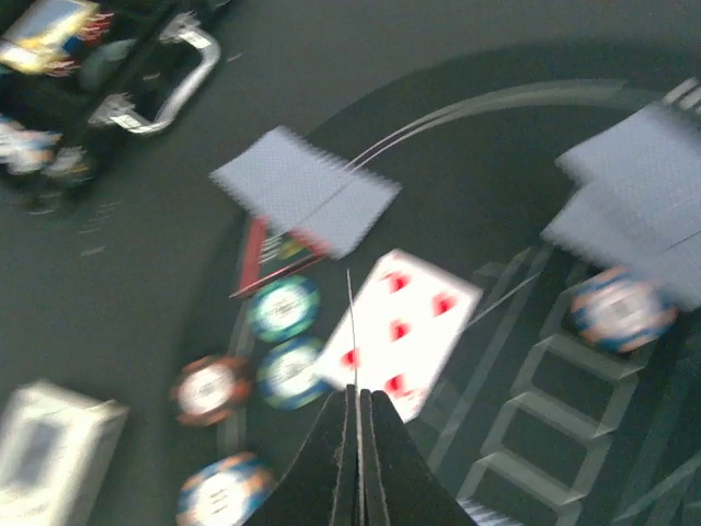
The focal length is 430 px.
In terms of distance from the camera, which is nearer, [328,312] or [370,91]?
[328,312]

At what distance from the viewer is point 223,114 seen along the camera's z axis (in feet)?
1.173

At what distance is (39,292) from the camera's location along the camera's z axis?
0.334 m

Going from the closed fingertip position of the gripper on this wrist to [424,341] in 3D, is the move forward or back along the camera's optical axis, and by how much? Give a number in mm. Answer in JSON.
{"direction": "forward", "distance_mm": 154}

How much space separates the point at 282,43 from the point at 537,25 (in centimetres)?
20.7

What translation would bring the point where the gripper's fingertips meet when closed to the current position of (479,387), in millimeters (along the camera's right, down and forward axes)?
(71, 35, 141)

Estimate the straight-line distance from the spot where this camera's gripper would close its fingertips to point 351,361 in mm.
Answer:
162

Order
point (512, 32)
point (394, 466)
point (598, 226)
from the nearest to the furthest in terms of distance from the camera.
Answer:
point (394, 466)
point (598, 226)
point (512, 32)

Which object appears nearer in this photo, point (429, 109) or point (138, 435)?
point (138, 435)

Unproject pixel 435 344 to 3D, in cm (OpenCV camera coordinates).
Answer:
(5.2, 4.6, 24.8)

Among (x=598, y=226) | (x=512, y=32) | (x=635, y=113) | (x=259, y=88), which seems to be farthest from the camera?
(x=259, y=88)

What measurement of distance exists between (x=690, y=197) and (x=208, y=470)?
0.307 m

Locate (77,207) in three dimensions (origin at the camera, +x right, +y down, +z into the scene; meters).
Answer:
(-0.226, -0.048, 0.357)

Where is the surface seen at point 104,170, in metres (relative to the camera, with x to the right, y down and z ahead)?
(-0.208, -0.081, 0.366)

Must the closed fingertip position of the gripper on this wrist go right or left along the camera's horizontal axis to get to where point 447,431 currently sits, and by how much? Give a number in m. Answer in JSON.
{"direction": "right", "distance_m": 0.052}

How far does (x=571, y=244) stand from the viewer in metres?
0.252

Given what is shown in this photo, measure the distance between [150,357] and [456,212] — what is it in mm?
226

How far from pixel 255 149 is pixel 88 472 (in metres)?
0.244

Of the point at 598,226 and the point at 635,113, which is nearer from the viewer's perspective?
the point at 598,226

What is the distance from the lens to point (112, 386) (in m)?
0.289

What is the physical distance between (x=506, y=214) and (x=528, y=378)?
0.100 meters

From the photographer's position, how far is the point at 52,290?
332 millimetres

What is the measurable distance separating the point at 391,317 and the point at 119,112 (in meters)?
0.282

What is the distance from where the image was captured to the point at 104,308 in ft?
1.029

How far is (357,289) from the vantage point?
273 millimetres

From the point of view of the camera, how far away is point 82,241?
1.123 feet

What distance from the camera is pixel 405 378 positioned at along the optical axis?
9.64 inches
